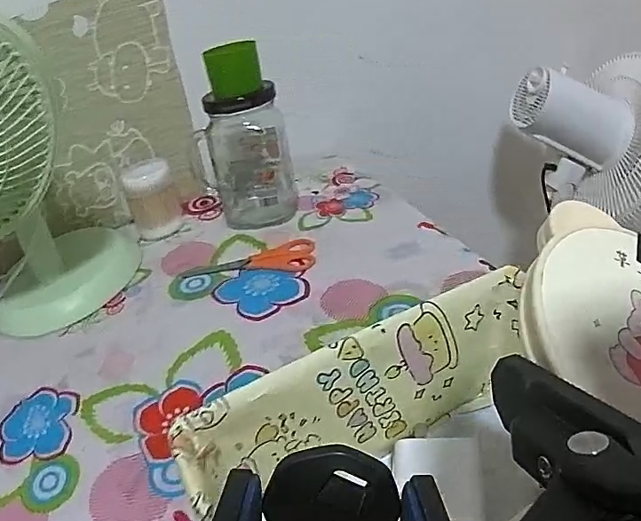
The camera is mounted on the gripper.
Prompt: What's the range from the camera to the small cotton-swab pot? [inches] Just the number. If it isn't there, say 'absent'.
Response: 22.3

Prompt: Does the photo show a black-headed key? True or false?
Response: false

